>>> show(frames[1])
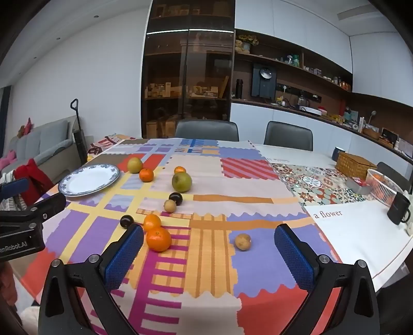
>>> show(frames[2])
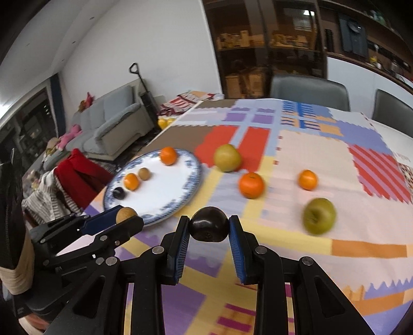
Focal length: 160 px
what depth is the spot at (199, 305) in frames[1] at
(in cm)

The camera is separated from the spot at (199, 305) in frames[1] by 15.2 centimeters.

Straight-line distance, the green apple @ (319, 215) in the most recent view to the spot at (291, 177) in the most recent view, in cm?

As the crow flies, the green apple @ (319, 215) in the most recent view to the spot at (291, 177) in the most recent view is 11.3 centimeters.

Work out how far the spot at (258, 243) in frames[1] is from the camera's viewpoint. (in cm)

The range from the camera to the spot at (258, 243) in frames[1] is 25.1 centimeters.

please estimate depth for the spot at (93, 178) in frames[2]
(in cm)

From the lens, the spot at (93, 178) in frames[2] is about 44.4 centimeters away.

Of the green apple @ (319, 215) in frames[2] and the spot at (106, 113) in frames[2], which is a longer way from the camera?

Of the green apple @ (319, 215) in frames[2] and the spot at (106, 113) in frames[2], the more distant from the viewpoint is the spot at (106, 113) in frames[2].

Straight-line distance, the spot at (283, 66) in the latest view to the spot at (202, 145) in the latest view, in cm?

Measured in 3D, the distance from the spot at (283, 66) in the latest view to the spot at (202, 145) in the latest view is 112.0 centimeters.

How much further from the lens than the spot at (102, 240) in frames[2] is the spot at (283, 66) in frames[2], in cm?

The depth gap between the spot at (102, 240) in frames[2] and the farther spot at (283, 66) in frames[2] is 81.2 centimeters.

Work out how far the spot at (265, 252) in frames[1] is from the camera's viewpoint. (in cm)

The estimated depth of the spot at (265, 252) in frames[1] from the camera is 23.3 centimeters.

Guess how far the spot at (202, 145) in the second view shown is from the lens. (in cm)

The distance from the camera to the spot at (202, 145) in the second view shown comes out to 38.0 centimeters.

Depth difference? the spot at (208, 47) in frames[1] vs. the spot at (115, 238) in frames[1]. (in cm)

From the camera, the spot at (208, 47) in frames[1] is more distant than the spot at (115, 238) in frames[1] by 89.0 centimeters.

